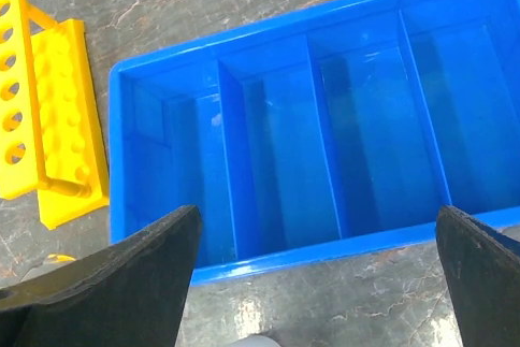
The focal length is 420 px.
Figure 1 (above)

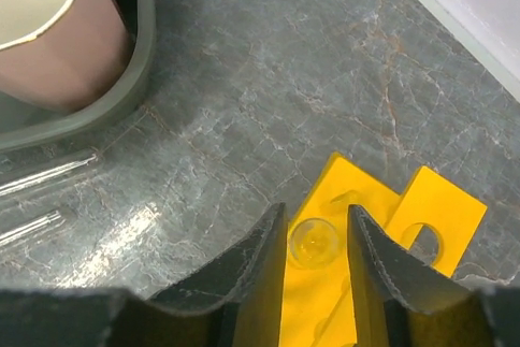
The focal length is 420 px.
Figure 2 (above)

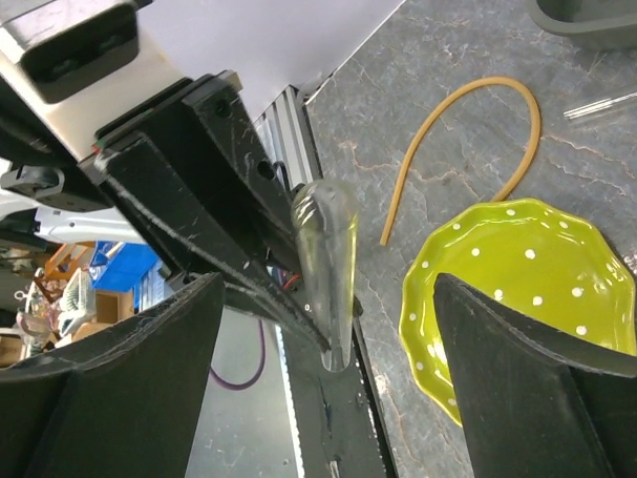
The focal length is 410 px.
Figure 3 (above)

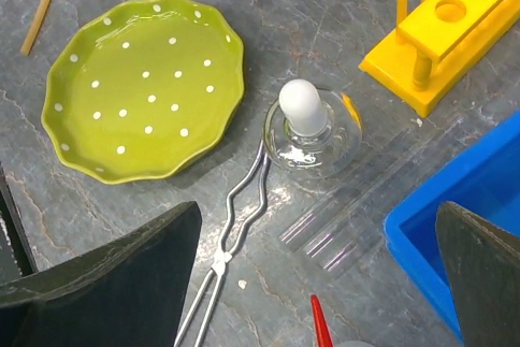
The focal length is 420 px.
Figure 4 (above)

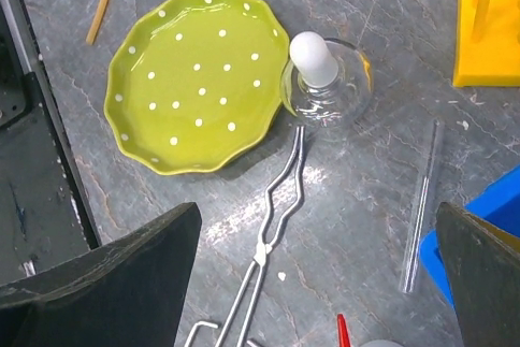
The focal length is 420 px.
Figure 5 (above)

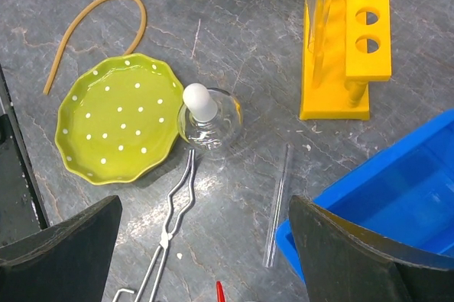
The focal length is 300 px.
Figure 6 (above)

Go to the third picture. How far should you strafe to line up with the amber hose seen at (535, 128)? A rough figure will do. About 0.19m to the right.
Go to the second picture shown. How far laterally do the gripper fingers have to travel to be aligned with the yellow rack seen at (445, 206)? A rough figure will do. It comes to 0.06m to the right.
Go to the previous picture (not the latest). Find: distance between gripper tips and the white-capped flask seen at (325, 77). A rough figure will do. 0.18m, roughly.
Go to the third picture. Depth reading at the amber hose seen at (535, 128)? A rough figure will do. Estimated at 0.37m.
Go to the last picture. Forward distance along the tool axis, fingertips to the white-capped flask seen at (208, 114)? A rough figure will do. About 0.17m, forward only.
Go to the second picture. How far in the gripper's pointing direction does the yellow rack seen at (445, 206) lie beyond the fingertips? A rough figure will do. Approx. 0.03m.
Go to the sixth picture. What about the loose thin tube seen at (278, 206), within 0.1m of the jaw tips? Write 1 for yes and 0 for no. 0
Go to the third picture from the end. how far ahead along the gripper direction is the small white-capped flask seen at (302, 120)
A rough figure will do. Approximately 0.12m.
